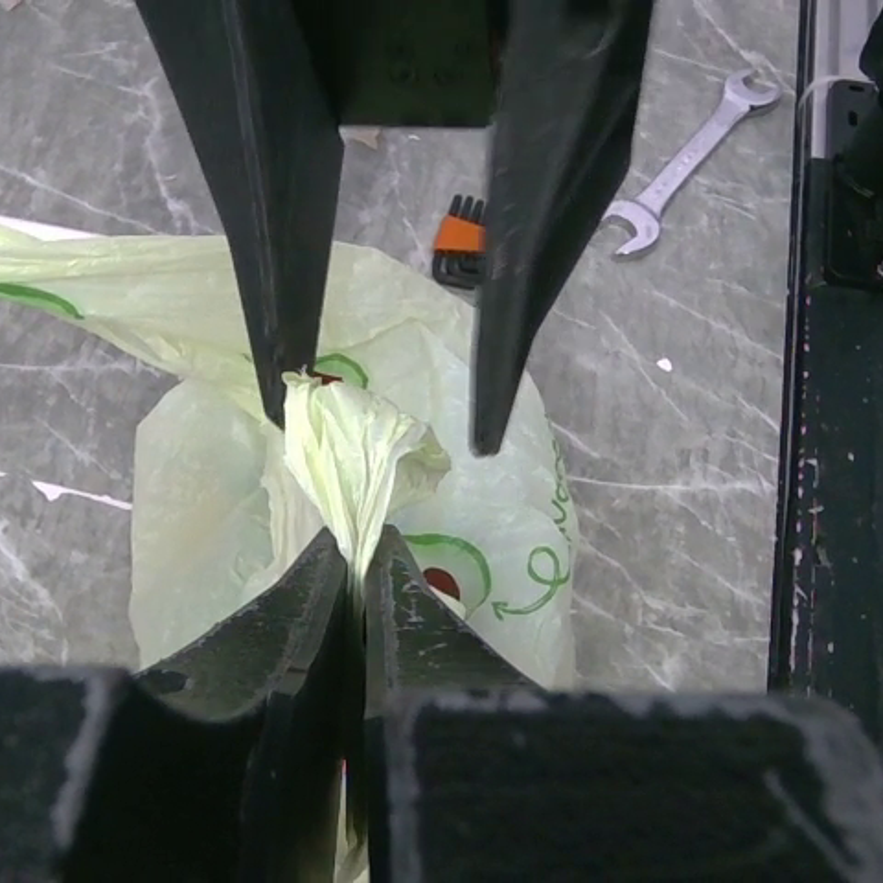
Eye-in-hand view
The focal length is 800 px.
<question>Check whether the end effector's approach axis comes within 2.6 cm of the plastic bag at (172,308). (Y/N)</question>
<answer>N</answer>
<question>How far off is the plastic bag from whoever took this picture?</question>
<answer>21.7 cm</answer>
